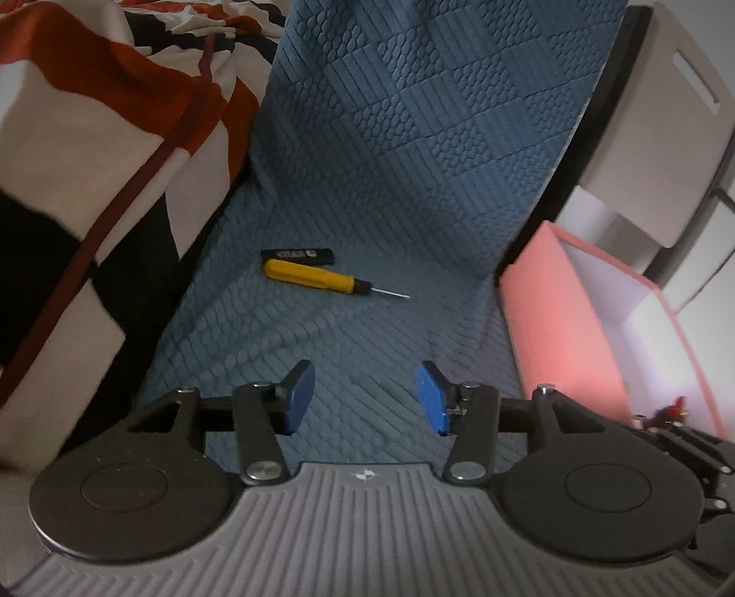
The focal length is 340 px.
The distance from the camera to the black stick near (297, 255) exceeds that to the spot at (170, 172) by 0.168 meters.
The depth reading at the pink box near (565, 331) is 0.330 meters.
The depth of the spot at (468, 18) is 0.273 meters.
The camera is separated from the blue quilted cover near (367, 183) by 0.410 meters.
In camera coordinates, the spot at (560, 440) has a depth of 0.064 meters.
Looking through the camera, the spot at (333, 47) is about 0.311 meters away.
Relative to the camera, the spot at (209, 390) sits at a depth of 0.253 meters.
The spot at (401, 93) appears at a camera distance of 0.339 meters.
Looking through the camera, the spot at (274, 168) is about 0.392 meters away.
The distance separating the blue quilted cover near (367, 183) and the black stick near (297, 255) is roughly 0.123 meters.
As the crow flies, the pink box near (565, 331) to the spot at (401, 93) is 0.317 meters.
